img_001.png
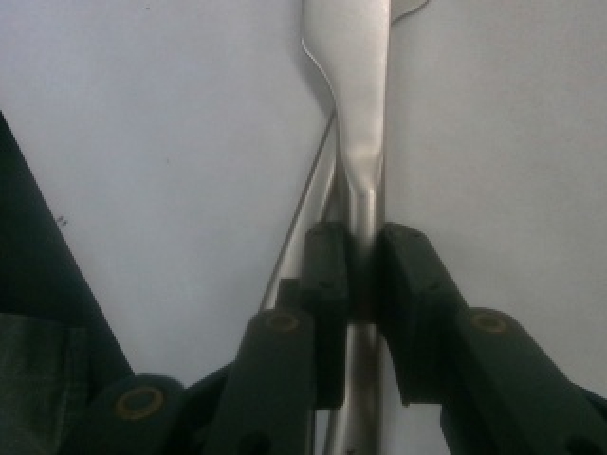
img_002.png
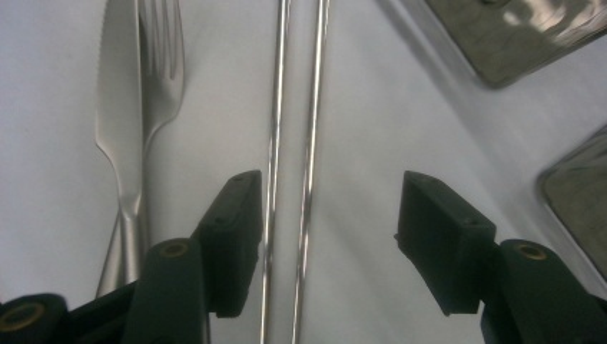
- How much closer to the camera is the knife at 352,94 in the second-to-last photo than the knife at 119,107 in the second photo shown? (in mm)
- 58 mm
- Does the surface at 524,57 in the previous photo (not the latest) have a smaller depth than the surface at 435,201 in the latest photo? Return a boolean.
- False
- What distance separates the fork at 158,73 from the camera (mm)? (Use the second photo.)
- Approx. 160 mm
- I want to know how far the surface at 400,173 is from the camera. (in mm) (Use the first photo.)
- Approx. 108 mm
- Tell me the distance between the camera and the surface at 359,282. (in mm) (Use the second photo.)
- Approx. 159 mm
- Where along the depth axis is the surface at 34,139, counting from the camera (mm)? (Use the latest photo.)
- Approx. 156 mm
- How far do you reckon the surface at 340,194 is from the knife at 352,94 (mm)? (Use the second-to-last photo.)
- Approx. 21 mm
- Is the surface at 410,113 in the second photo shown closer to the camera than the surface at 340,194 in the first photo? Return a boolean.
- False
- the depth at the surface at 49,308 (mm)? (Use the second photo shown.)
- Approx. 54 mm
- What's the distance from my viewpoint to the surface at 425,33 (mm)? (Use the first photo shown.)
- Approx. 105 mm
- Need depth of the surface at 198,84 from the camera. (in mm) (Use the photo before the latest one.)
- Approx. 113 mm
